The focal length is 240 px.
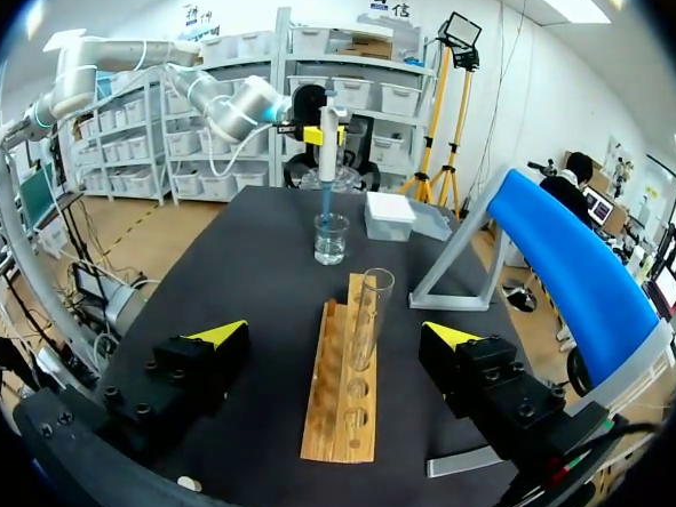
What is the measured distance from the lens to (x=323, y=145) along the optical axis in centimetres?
33.8

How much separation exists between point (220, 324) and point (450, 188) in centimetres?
248.7

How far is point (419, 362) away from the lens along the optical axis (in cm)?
31.3

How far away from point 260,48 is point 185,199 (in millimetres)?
1620

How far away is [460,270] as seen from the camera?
492 millimetres

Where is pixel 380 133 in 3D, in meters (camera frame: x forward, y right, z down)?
(1.952, 0.383, -1.077)

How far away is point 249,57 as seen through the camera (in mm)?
1282

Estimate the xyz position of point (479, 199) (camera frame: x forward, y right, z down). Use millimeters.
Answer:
(281, 193, -71)

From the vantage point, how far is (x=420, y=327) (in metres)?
0.366

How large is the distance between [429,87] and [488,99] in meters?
0.765

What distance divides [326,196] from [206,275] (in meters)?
0.271

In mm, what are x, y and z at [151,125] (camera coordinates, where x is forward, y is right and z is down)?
(1587, -1846, -1236)

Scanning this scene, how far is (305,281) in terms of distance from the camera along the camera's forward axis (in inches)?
17.05

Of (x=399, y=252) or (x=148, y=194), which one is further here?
(x=148, y=194)

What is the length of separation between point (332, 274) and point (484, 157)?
2454 mm

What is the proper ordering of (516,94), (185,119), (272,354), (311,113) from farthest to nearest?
(185,119) → (516,94) → (311,113) → (272,354)

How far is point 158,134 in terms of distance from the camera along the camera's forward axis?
70.38 inches

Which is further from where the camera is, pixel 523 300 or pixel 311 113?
pixel 523 300

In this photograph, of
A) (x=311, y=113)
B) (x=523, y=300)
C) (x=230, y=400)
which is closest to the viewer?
(x=230, y=400)

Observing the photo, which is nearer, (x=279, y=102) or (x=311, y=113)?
(x=311, y=113)

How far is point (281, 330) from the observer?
1.132 feet

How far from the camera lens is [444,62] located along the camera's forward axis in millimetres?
1164

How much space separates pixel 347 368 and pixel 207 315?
0.252 metres
